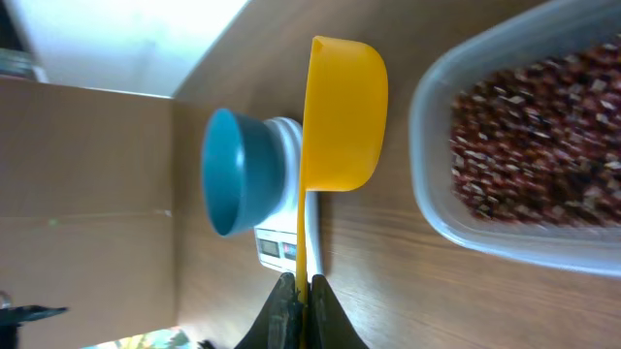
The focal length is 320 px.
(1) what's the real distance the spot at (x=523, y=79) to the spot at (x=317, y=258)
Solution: Straight line: 11.5 in.
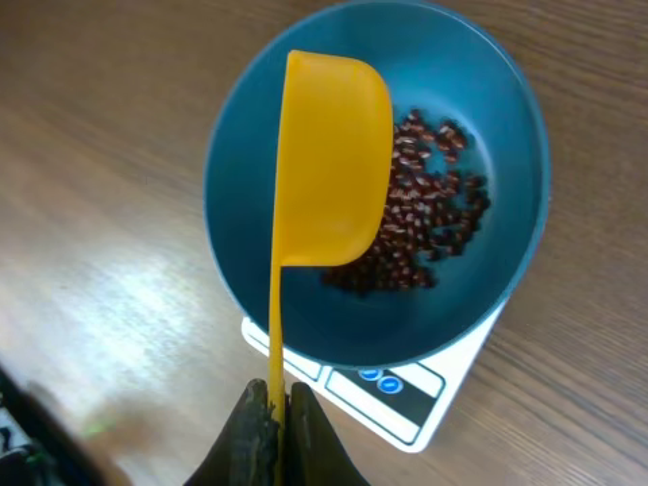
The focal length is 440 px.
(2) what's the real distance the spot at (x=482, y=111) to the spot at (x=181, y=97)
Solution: Straight line: 10.6 in.
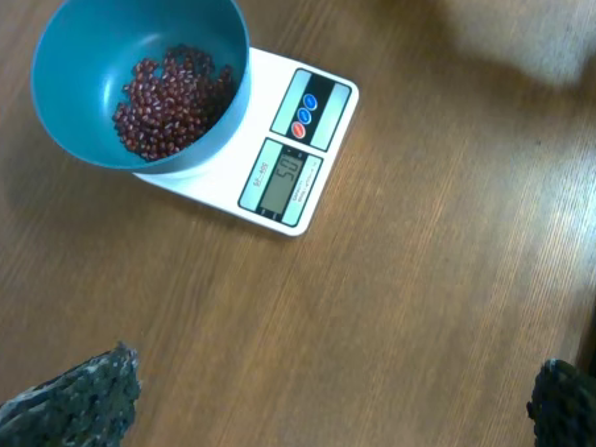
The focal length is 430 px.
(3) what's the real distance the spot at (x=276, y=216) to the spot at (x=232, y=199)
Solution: Straight line: 1.6 in.
